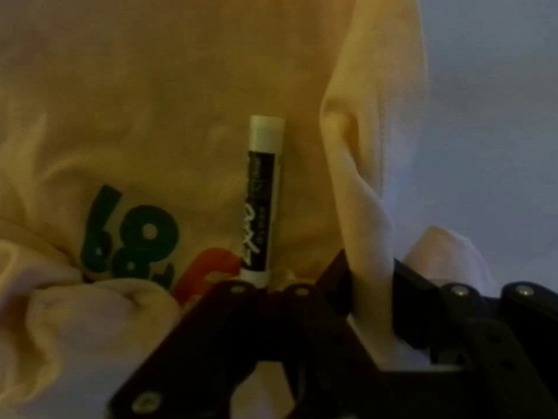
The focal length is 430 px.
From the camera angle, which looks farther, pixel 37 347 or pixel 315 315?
pixel 37 347

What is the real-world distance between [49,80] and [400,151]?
18.7 centimetres

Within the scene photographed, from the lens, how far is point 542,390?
78 millimetres

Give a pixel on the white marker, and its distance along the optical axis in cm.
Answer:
(261, 198), 22.8 cm

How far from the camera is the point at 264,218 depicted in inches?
9.09

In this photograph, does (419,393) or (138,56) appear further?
(138,56)

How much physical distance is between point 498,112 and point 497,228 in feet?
0.22

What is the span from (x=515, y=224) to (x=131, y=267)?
8.87 inches

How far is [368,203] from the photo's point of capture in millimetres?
156

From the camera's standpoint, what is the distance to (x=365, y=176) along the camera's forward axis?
0.17 meters

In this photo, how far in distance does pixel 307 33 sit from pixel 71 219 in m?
0.16

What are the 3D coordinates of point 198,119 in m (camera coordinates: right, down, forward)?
(-0.044, -0.050, 0.236)

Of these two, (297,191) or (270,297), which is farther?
(297,191)

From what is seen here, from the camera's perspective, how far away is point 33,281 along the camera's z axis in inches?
8.85

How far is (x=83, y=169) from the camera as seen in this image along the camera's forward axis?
0.24 metres

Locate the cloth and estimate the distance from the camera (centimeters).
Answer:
(141, 128), 23.5 centimeters

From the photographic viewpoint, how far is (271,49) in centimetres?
22.7

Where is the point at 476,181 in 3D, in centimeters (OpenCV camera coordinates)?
(11.1, -1.6, 24.0)

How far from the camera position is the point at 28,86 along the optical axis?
0.758 feet
